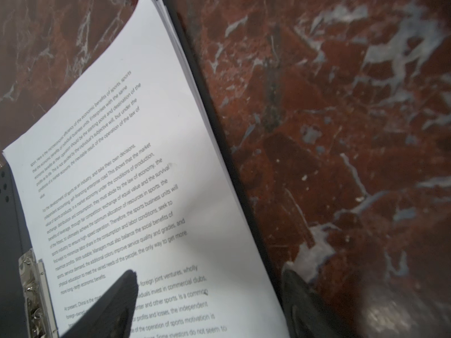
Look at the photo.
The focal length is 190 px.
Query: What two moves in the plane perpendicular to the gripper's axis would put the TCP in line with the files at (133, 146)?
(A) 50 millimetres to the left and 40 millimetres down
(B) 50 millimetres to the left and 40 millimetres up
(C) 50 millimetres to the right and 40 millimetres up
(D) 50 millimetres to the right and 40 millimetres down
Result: (B) 50 millimetres to the left and 40 millimetres up
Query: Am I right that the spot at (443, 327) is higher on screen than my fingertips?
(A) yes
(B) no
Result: (B) no
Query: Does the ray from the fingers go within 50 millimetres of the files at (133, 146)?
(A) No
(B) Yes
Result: (A) No
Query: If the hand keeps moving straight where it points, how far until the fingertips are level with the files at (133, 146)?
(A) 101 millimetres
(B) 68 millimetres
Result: (B) 68 millimetres
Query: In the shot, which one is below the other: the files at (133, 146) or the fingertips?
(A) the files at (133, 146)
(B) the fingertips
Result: (B) the fingertips
